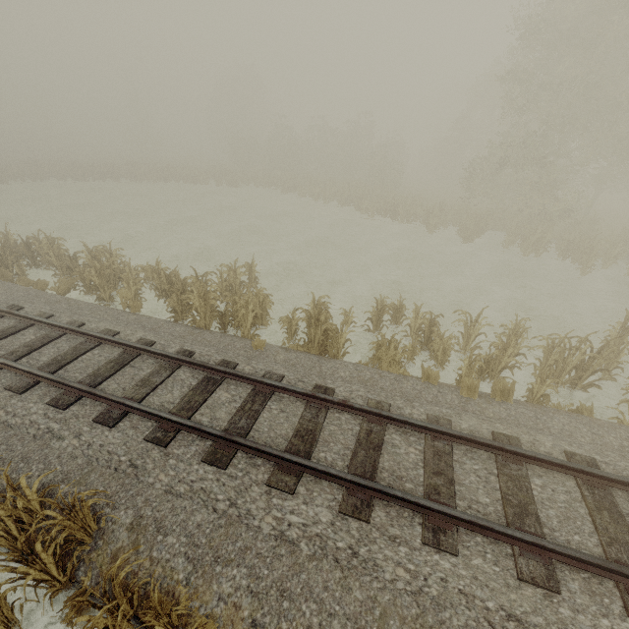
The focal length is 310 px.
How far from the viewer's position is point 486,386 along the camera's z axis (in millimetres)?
8828

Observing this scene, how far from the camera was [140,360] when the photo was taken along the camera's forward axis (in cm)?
768

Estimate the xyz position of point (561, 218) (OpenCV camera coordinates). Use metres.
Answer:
(15.30, -5.93, 19.47)

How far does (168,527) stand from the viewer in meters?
4.65

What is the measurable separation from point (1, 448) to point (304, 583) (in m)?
5.81

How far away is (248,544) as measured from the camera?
4496mm

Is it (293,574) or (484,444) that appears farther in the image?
(484,444)

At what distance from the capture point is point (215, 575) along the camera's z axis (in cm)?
420

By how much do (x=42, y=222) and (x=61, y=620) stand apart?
83.4 feet

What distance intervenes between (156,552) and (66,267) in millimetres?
12760

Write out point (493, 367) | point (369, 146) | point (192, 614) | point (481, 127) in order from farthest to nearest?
point (369, 146) > point (481, 127) > point (493, 367) > point (192, 614)

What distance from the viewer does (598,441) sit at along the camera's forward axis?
627cm

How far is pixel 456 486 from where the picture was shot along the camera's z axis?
5195 millimetres

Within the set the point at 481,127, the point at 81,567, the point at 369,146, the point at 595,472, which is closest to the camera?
the point at 81,567

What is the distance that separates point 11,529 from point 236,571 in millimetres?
3379

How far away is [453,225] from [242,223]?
15.4 metres

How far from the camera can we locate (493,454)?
575 cm

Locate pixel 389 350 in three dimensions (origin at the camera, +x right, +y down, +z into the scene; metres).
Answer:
(1.96, 0.93, 8.18)

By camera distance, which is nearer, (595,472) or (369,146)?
(595,472)

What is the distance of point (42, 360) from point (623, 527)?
460 inches

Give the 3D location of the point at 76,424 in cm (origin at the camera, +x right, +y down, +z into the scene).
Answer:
(-455, 209, 600)

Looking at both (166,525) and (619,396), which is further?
(619,396)

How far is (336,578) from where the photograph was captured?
4.20 meters
